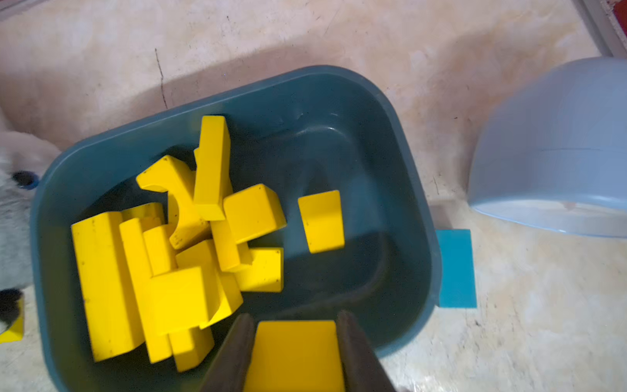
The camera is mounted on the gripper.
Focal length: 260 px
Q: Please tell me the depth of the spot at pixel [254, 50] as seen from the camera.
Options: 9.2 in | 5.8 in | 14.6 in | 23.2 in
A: 9.2 in
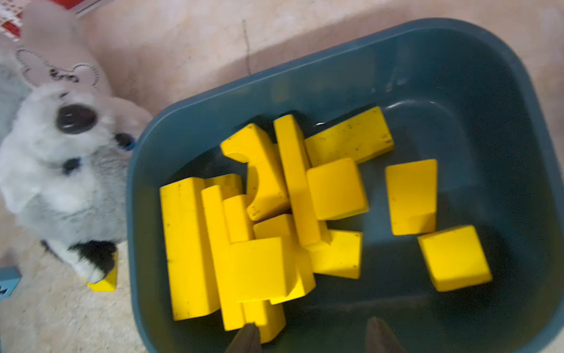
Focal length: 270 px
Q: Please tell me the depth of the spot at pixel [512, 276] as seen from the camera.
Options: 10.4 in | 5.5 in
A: 5.5 in
